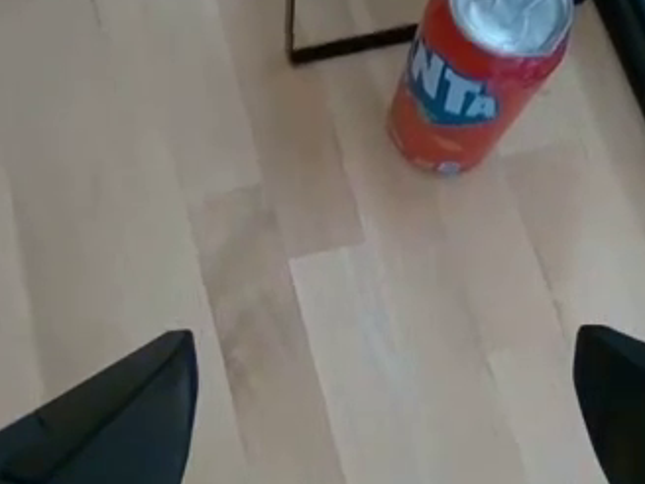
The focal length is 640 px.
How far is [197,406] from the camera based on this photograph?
33.3cm

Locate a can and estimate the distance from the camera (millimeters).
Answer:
(478, 58), 273 millimeters

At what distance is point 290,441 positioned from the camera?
33.1 centimetres

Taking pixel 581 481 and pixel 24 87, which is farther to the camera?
pixel 24 87

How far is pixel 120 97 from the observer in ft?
1.249

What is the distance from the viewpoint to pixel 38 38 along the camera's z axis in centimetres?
38.8

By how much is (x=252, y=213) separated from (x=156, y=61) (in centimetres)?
11.3

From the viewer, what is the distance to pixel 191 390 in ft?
0.334

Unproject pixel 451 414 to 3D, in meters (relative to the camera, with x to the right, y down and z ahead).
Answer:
(0.069, 0.093, 0.341)

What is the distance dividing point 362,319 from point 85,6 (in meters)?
0.255

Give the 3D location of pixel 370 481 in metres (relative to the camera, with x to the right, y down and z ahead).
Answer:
(0.025, 0.124, 0.328)

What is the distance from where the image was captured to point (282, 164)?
1.233 feet

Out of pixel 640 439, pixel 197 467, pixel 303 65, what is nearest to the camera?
pixel 640 439

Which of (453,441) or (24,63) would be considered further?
(24,63)

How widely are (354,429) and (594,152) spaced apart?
0.223 metres

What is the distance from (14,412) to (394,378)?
0.199 m

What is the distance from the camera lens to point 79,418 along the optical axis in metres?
0.073

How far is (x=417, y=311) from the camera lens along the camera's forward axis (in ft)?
1.169
